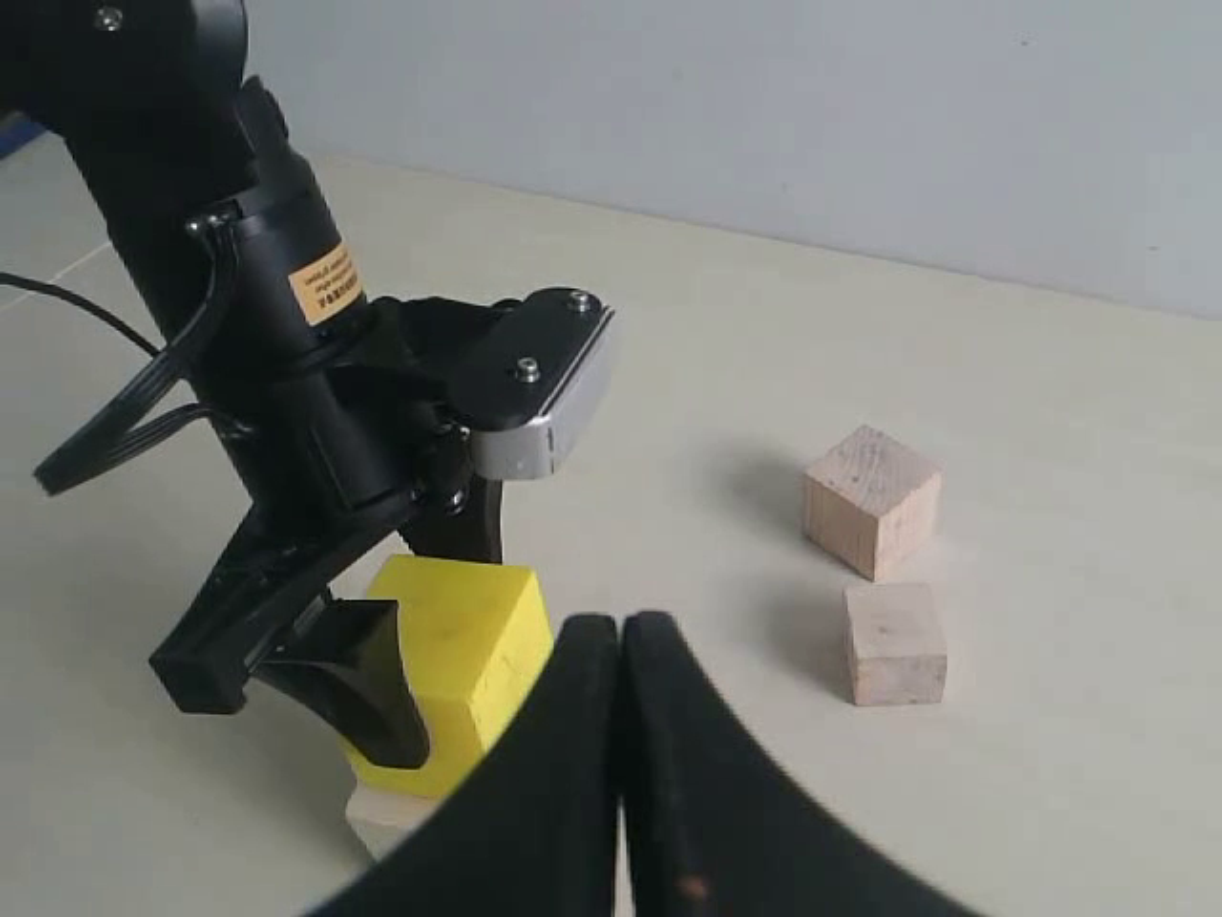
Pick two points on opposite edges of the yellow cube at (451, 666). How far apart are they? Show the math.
Physical size ≈ 9.0 cm
Edges: (434, 798), (466, 561)
Apparent size = √((466 - 434)² + (798 - 561)²) = 239 px
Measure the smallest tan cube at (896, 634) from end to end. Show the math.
Physical size ≈ 5.4 cm
Edges: (894, 586), (899, 704)
Apparent size = √((899 - 894)² + (704 - 586)²) = 118 px
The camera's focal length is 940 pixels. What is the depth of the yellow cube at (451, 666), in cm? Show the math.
Depth = focal length · physical size / apparent size = 940 · 9.0 / 239 = 35.4 cm
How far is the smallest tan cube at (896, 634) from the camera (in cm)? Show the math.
Depth = focal length · physical size / apparent size = 940 · 5.4 / 118 = 43.0 cm
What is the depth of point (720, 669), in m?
0.47
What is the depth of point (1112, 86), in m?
0.54
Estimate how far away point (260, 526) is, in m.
0.32
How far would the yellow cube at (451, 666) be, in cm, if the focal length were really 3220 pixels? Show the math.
Depth = focal length · physical size / apparent size = 3220 · 9.0 / 239 = 121.3 cm
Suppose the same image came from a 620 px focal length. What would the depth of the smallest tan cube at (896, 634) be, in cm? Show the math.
Depth = focal length · physical size / apparent size = 620 · 5.4 / 118 = 28.4 cm
